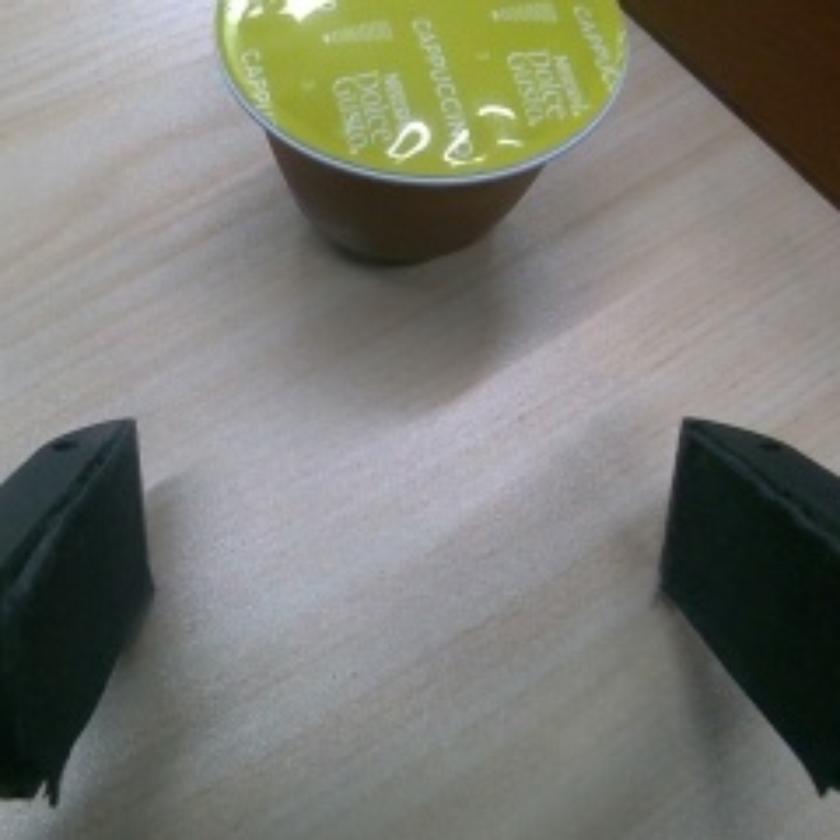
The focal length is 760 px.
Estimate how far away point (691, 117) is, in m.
0.145
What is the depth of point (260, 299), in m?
0.126
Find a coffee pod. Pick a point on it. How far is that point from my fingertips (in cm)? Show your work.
Where the fingertips would meet: pixel (397, 471), depth ≈ 11.4 cm
Coffee pod: pixel (418, 99), depth ≈ 9.5 cm
Forward = object depth − fingertip depth = 9.5 − 11.4 = -1.9 cm
Right of the fingertips ≈ 0.1 cm
Down from the fingertips ≈ -4.8 cm
Total distance = √(forward² + right² + down²) = √((-1.9)² + 0.1² + (-4.8)²) = 5.2 cm
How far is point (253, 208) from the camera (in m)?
0.133
